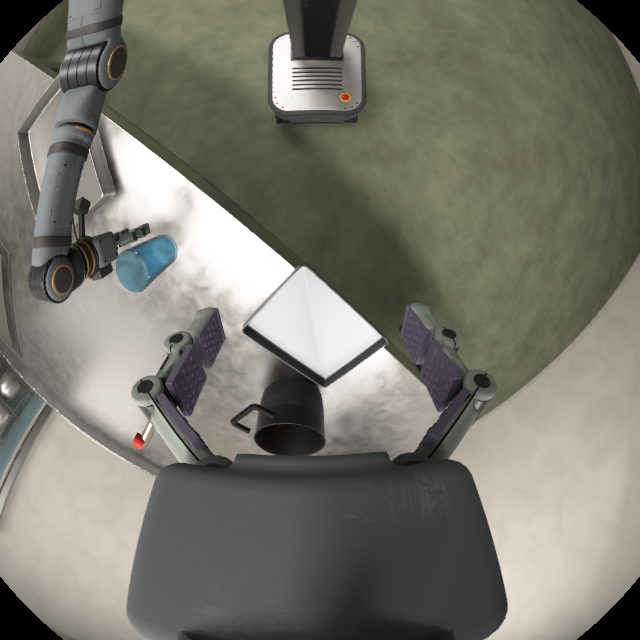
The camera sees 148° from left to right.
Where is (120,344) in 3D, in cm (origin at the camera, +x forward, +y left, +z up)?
(60.7, 63.6, -7.8)

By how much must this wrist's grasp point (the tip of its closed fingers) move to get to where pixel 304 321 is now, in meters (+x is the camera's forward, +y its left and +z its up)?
(0.437, 0.032, -0.003)

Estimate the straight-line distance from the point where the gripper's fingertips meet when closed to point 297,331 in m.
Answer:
0.455

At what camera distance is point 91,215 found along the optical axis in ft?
1.283

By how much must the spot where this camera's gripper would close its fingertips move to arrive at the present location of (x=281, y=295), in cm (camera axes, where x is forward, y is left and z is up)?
(39.8, 8.0, 5.4)

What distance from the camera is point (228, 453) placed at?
94.8cm

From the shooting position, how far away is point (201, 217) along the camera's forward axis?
436mm

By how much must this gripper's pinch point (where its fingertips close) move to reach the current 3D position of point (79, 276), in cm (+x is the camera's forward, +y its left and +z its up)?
(9.9, 35.3, 6.5)

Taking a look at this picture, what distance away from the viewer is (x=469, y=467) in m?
2.166

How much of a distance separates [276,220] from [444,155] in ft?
3.380

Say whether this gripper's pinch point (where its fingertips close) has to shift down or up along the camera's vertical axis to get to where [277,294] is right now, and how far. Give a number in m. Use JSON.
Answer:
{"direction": "up", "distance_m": 0.057}

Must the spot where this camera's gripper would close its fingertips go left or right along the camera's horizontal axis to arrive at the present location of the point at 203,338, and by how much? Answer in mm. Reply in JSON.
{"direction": "left", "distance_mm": 53}

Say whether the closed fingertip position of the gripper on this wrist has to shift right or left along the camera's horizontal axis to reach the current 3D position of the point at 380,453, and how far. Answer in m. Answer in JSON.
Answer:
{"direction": "right", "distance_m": 0.019}

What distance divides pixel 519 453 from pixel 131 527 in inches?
176.76

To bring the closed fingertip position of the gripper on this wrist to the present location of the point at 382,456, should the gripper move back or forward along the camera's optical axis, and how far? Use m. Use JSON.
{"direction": "back", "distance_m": 0.088}

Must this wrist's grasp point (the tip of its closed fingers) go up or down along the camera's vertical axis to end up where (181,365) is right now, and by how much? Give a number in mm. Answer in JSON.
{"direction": "down", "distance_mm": 19}

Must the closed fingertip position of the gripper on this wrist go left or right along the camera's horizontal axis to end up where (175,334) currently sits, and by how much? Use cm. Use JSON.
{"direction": "left", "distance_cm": 6.7}

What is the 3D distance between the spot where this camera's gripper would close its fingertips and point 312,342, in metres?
0.474

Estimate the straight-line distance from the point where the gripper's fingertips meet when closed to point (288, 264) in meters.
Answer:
0.386

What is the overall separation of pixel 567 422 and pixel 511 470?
814 mm
